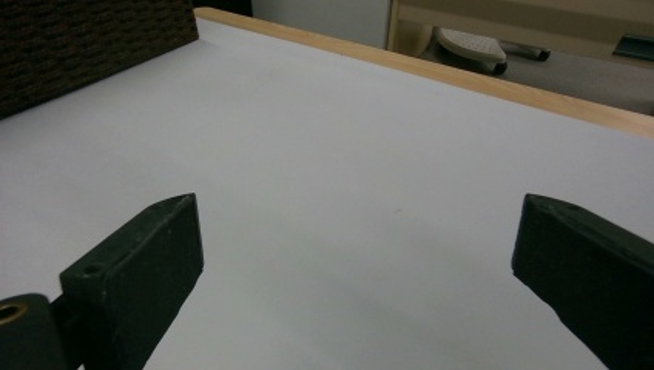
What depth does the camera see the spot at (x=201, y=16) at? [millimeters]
618
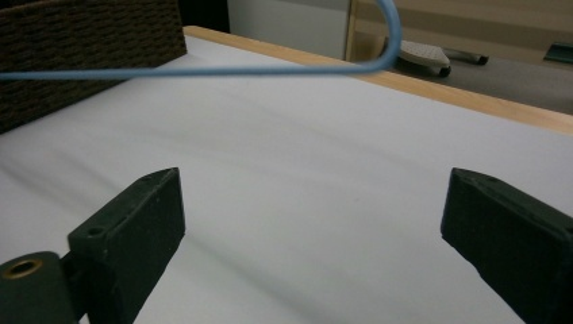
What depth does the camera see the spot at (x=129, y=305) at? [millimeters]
66
